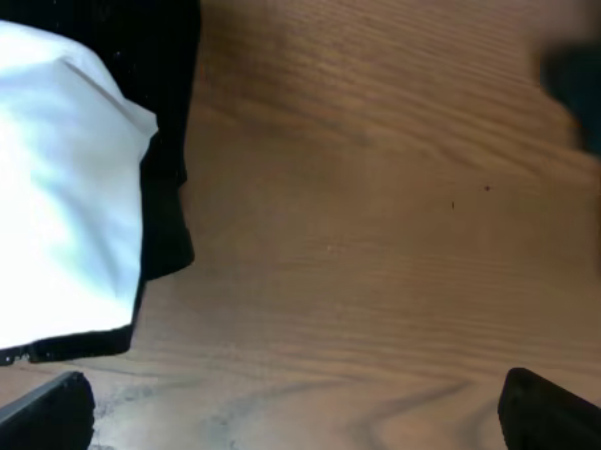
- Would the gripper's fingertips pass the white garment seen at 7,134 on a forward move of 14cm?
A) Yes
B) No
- A)
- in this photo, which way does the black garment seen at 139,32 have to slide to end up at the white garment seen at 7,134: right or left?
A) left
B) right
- A)
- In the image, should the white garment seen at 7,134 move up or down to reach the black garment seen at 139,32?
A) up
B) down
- A)
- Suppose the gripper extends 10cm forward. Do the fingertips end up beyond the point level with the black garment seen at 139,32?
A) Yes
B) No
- B)
